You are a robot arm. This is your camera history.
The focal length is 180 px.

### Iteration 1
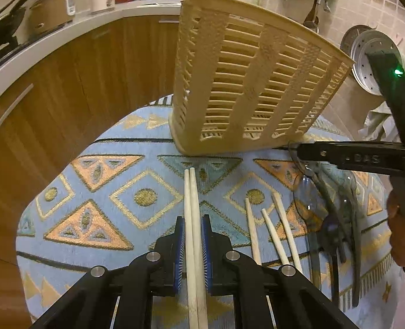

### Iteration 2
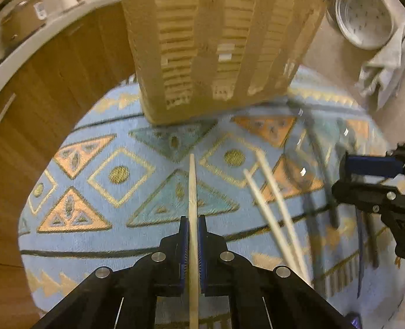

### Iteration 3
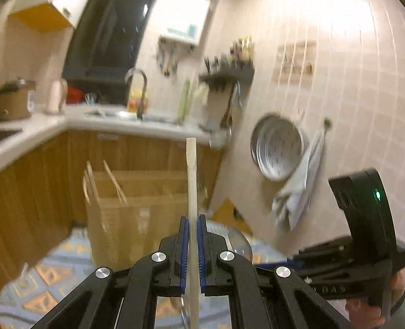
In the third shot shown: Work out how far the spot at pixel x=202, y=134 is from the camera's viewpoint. about 117.2 cm
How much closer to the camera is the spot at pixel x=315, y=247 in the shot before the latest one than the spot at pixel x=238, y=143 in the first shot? 6.6 cm
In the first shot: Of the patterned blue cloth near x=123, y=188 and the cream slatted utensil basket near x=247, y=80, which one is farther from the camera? the patterned blue cloth
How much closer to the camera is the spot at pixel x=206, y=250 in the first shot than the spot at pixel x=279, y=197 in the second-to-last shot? 6.0 cm
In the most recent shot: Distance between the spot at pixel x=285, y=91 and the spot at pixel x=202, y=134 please about 59.6 cm
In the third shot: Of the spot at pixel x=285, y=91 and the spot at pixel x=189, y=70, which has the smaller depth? the spot at pixel x=285, y=91
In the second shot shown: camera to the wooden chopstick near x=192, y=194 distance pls about 14.0 cm
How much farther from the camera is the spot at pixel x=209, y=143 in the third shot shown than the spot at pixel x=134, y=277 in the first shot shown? 108.8 cm
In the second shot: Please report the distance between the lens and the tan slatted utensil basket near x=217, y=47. about 11.6 cm
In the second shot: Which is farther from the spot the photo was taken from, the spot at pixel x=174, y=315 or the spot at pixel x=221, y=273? the spot at pixel x=174, y=315
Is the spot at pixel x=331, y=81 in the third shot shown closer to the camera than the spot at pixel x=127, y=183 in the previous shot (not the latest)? no
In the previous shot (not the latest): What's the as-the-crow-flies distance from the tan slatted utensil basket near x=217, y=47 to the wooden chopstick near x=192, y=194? about 11.7 cm
